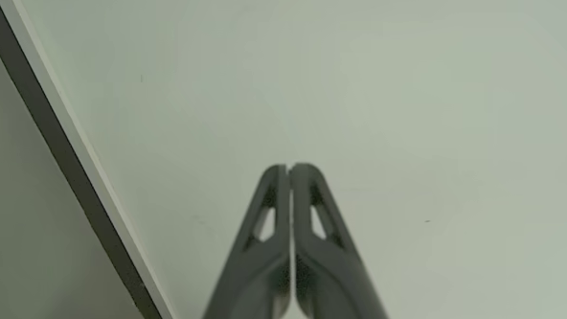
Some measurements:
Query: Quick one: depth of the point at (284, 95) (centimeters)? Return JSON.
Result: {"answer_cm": 68.2}
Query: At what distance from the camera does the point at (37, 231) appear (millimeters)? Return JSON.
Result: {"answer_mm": 722}
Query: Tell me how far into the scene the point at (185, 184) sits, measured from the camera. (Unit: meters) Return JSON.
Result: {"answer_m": 0.794}
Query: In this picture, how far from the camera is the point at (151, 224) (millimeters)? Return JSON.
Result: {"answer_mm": 853}
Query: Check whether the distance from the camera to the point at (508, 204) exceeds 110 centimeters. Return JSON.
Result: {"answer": false}
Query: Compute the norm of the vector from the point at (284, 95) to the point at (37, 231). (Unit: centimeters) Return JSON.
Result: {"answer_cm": 43.9}
